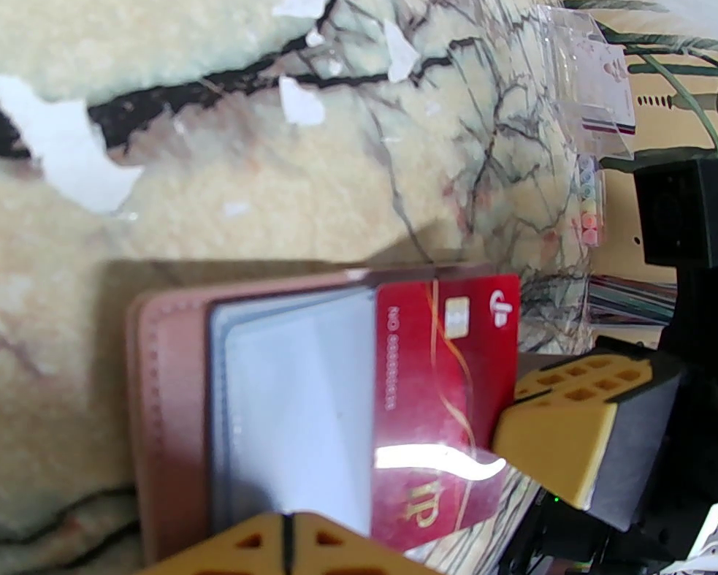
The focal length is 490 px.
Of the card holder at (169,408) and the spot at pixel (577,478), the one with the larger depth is the spot at pixel (577,478).
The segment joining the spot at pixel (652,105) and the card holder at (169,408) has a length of 68.6 cm.
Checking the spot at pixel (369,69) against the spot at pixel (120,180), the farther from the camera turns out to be the spot at pixel (369,69).
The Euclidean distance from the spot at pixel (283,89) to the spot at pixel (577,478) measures 13.7 cm.
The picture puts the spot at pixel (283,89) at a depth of 10.0 cm.
